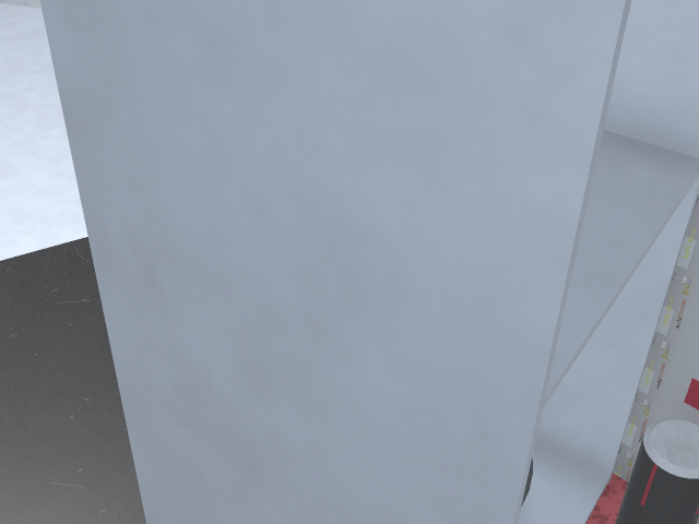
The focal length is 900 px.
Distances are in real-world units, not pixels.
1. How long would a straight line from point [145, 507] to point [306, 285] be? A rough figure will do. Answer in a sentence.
The actual distance between point [145, 507] and point [306, 285] is close to 33 cm.
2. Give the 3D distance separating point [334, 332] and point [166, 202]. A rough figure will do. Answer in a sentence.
The segment joining point [334, 332] and point [166, 202] has a length of 11 cm.
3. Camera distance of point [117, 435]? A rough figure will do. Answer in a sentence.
From the look of it, point [117, 435] is 80 cm from the camera.
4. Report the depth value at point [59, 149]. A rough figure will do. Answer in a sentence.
The estimated depth of point [59, 149] from the camera is 275 cm.
